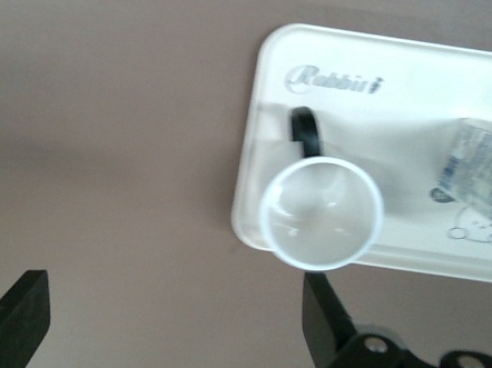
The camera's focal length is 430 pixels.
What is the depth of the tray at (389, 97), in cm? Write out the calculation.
Real size: about 22.4 cm
Edges: (382, 266), (415, 41)
Size in pixels = sqrt((415 - 382)^2 + (266 - 41)^2) = 227 px
Depth = focal length * real size / size in pixels = 430 * 22.4 / 227 = 42.4 cm
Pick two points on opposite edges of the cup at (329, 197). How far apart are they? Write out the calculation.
Real size: about 9.2 cm
Edges: (272, 177), (383, 217)
Size in pixels = sqrt((383 - 272)^2 + (217 - 177)^2) = 118 px
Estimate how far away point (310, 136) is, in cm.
33.5
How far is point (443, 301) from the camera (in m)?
0.447
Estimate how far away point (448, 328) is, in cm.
45.3
